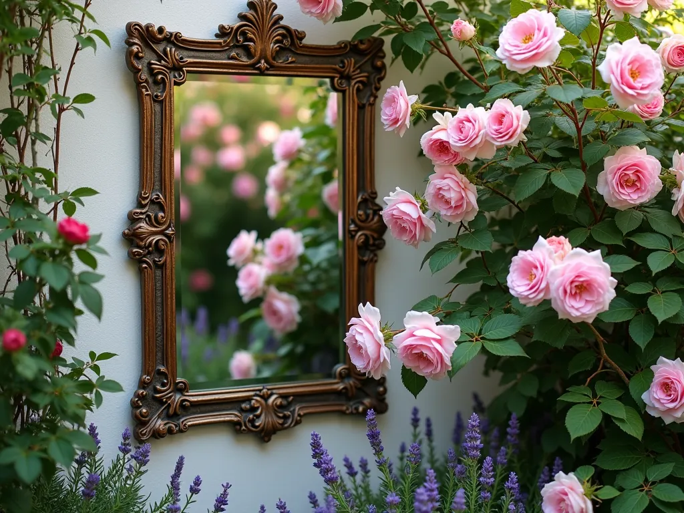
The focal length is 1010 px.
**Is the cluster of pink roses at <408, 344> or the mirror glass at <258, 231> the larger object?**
The bigger of the two, the mirror glass at <258, 231> or the cluster of pink roses at <408, 344>, is the mirror glass.

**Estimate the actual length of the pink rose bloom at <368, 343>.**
Lengthwise, the pink rose bloom at <368, 343> comes in at around 82 millimeters.

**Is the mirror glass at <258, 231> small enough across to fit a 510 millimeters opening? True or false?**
true

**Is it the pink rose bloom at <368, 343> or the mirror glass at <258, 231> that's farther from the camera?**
Of the pink rose bloom at <368, 343> and the mirror glass at <258, 231>, the more remote from the camera is the mirror glass.

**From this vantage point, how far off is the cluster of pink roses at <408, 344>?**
Judging by eye, the cluster of pink roses at <408, 344> is 1064 millimeters from the camera.

